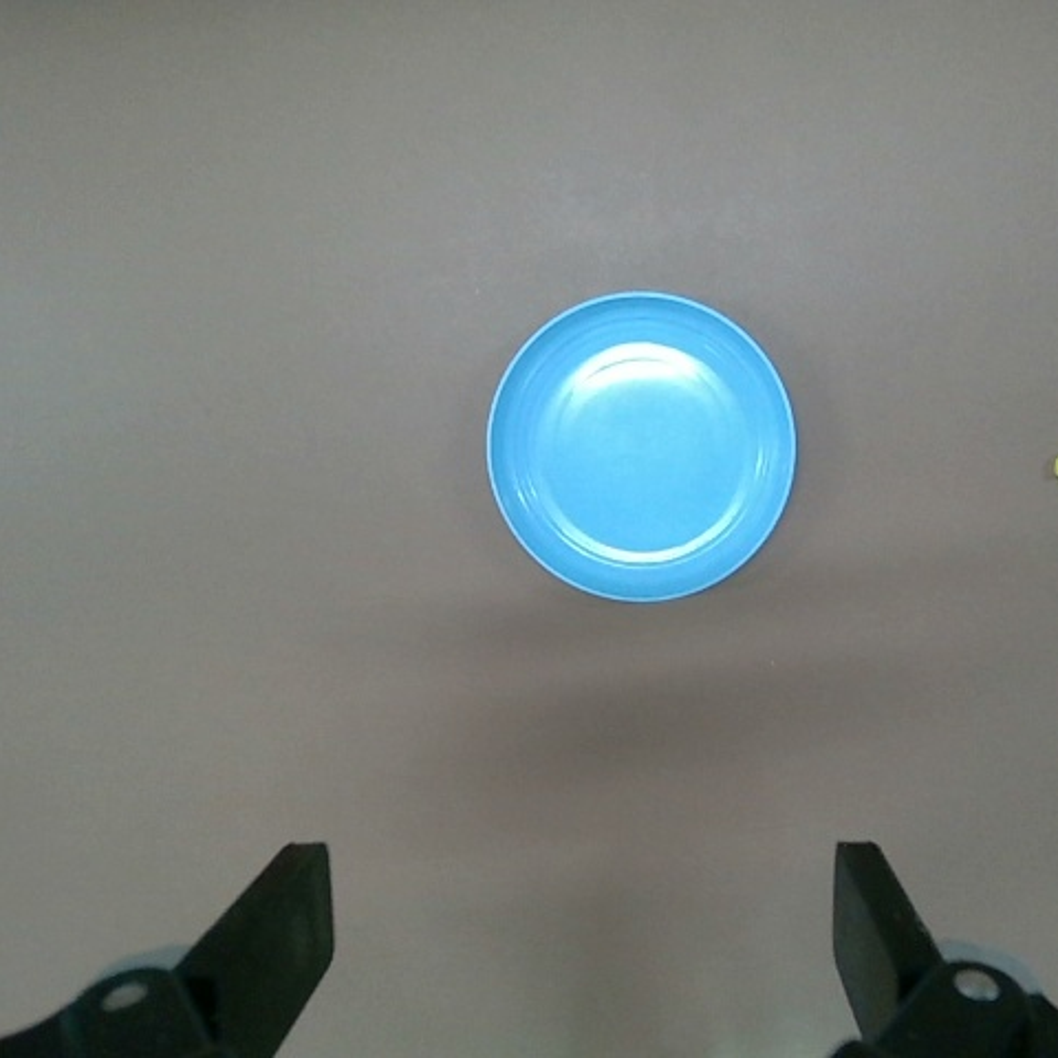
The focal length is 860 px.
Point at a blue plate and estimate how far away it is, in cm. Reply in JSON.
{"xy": [640, 441], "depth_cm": 56.5}
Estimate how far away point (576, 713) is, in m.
0.603
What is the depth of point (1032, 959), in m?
0.625
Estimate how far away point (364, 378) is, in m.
0.567
